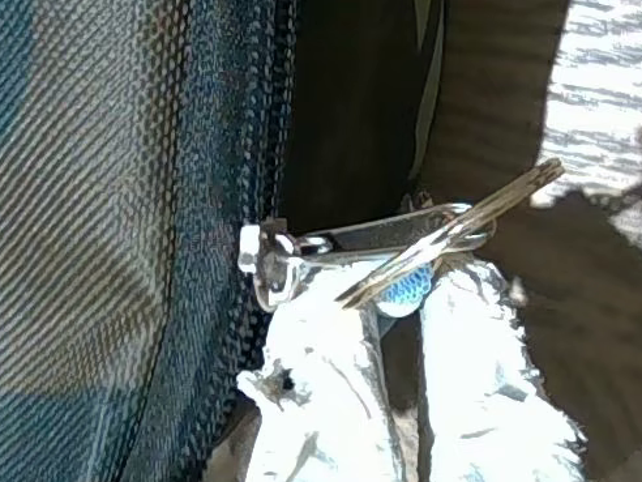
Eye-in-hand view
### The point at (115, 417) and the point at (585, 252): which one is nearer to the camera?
point at (115, 417)

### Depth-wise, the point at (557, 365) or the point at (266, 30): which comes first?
point at (266, 30)

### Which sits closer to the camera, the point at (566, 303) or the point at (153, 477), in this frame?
point at (153, 477)

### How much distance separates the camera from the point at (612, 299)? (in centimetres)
25.6

